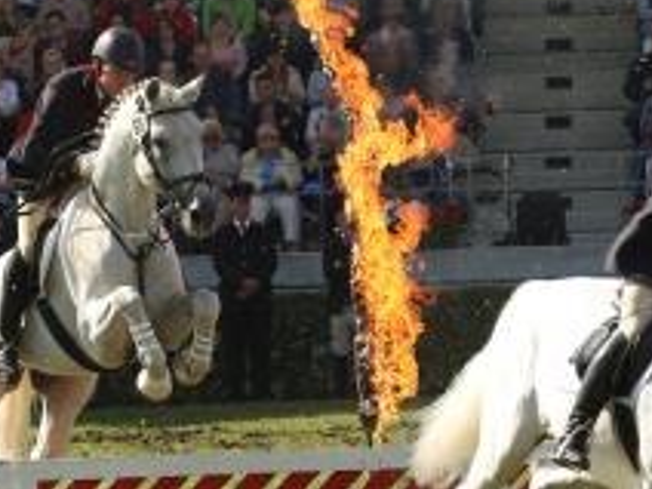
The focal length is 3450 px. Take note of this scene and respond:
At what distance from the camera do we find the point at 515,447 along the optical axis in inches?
595

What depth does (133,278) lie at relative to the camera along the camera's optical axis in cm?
1757

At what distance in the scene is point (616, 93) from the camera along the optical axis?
31599mm

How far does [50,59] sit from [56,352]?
448 inches

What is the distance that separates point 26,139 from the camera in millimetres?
18429

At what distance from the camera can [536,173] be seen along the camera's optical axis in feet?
98.9

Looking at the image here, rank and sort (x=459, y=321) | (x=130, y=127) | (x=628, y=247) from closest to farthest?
1. (x=628, y=247)
2. (x=130, y=127)
3. (x=459, y=321)

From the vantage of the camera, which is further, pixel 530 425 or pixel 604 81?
pixel 604 81

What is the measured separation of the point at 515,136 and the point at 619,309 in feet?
54.8

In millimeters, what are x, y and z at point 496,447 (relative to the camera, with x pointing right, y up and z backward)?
(746, -889, -15194)

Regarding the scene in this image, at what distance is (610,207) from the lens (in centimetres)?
2990

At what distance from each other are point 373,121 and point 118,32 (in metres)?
1.95

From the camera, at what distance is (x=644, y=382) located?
1420 centimetres

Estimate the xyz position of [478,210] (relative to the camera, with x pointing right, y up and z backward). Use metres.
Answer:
(1.29, 0.29, -29.36)

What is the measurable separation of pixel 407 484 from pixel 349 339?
11.5 m

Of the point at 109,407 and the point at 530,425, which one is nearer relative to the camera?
the point at 530,425

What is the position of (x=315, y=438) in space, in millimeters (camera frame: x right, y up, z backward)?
(-75, -1338, -23879)

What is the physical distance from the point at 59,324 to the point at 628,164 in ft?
41.4

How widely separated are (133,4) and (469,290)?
416 cm

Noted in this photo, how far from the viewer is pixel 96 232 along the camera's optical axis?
1770cm

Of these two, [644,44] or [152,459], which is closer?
[152,459]

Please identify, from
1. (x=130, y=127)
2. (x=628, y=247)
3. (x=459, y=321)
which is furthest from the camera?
(x=459, y=321)

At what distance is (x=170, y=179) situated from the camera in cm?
1703
